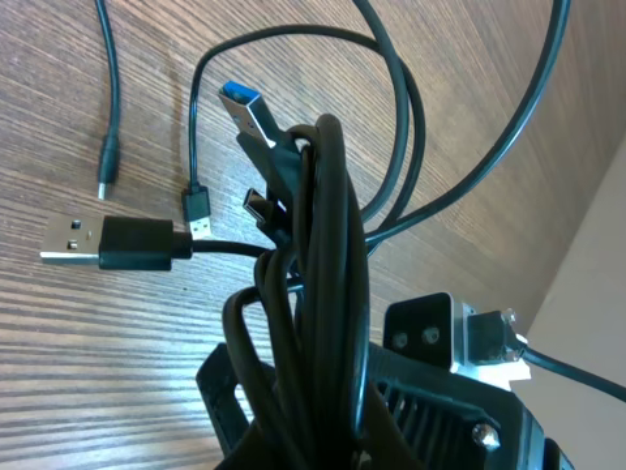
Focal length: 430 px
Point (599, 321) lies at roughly 28.4 in from the camera.
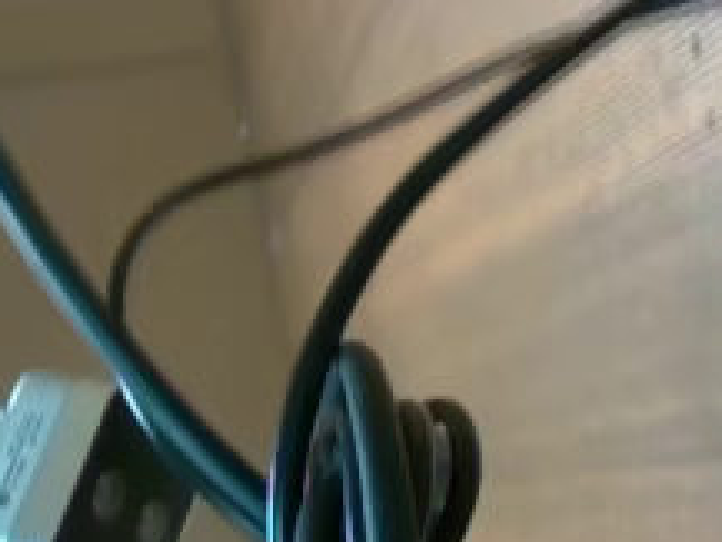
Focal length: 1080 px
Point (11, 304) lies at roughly 33.3 in from the camera.
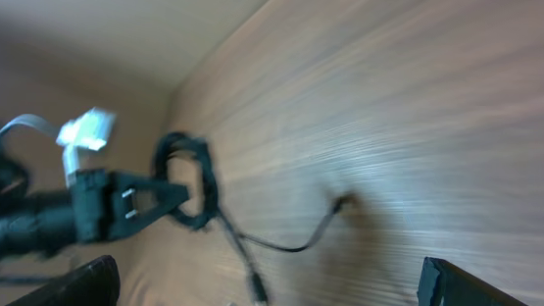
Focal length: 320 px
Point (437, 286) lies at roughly 3.4 in from the camera.
